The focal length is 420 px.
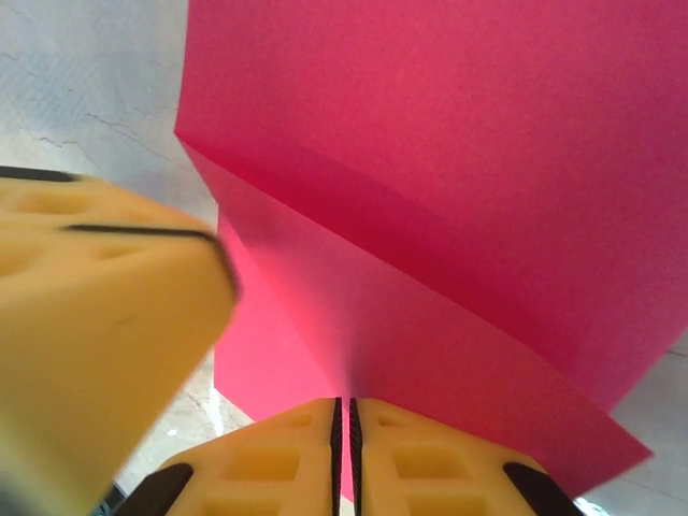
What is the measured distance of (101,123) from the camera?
0.13 metres

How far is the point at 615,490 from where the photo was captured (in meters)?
0.08

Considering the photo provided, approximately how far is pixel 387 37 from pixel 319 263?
44mm

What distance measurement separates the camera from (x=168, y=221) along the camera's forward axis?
0.07m

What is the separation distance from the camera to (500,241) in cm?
6.9

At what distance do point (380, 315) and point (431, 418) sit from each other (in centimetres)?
2.1

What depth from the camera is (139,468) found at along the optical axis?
0.778 feet

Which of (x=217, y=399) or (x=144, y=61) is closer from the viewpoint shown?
(x=144, y=61)

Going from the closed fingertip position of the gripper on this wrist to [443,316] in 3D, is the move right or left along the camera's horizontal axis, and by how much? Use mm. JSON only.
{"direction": "right", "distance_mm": 17}

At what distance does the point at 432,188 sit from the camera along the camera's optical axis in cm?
7.3

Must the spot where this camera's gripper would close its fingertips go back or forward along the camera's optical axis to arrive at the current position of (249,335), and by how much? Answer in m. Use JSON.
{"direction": "forward", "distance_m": 0.029}

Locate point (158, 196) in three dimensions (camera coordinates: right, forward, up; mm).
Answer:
(-53, 124, 19)

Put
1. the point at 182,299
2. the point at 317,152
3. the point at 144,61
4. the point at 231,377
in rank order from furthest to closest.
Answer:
1. the point at 231,377
2. the point at 144,61
3. the point at 317,152
4. the point at 182,299

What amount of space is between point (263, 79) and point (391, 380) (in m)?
0.07

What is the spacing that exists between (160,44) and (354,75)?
0.185 feet

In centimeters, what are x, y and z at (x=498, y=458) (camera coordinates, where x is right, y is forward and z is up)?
(2.4, 6.3, -3.0)

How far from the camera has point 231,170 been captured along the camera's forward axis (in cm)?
9.8

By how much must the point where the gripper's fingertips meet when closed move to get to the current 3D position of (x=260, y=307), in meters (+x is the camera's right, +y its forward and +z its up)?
(-0.023, 0.021, 0.022)

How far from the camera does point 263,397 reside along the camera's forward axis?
0.427 ft

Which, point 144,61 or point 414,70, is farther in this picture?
point 144,61

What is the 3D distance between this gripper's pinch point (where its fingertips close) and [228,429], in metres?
0.08

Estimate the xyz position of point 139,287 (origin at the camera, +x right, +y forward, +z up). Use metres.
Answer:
(-0.027, 0.056, -0.004)

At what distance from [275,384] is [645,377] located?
90 mm

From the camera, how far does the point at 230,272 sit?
2.74 inches

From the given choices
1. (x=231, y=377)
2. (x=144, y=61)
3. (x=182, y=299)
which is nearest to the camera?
(x=182, y=299)
